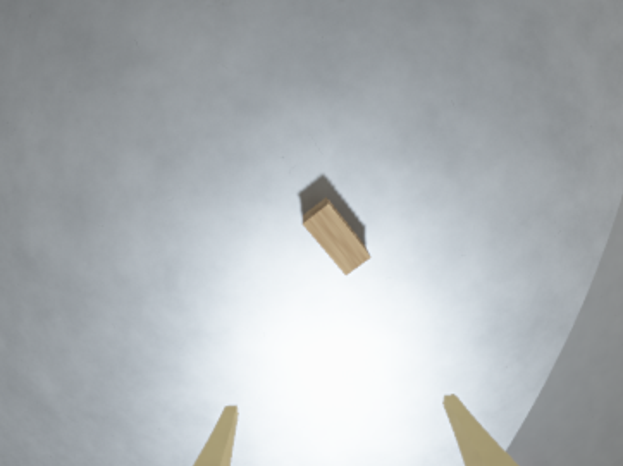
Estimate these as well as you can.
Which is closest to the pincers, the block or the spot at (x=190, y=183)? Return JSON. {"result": "block"}
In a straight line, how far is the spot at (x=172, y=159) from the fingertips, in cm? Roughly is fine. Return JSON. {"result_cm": 27}
